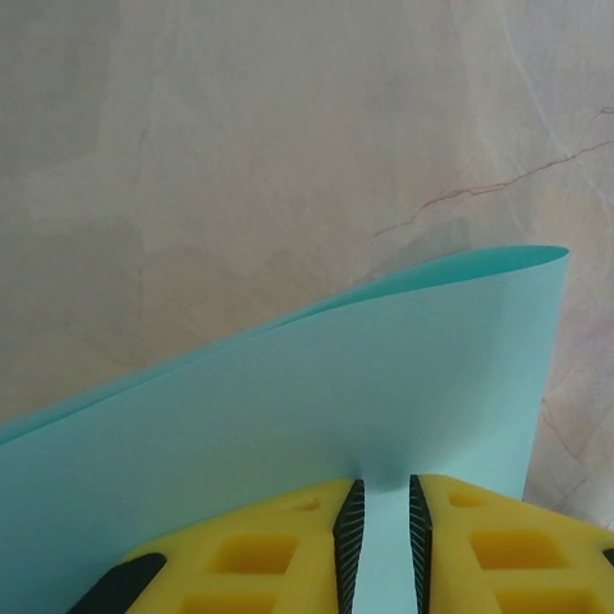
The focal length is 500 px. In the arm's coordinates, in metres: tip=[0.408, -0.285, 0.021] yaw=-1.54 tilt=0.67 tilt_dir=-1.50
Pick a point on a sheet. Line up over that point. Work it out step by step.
Sheet: pixel (358, 384)
Going straight down, the gripper lands at: (374, 493)
Gap right in the image: about -0.003 m
Gap up in the image: about 0.026 m
Image right, in the arm's axes = (cos(yaw), sin(yaw)) = (cos(-1.54), sin(-1.54)) = (0.031, -1.000)
Image up, in the arm's axes = (-sin(yaw), cos(yaw)) = (1.000, 0.031)
Move = gap right * image right + gap up * image up = -0.003 * (0.031, -1.000) + 0.026 * (1.000, 0.031) = (0.026, 0.004) m
Target = tip + move = (0.408, -0.285) + (0.026, 0.004) = (0.434, -0.281) m
Length of the move = sqrt(0.026^2 + 0.004^2) = 0.026 m
Lined up before the move (within 0.02 m)? 0.026 >= 0.02, so no
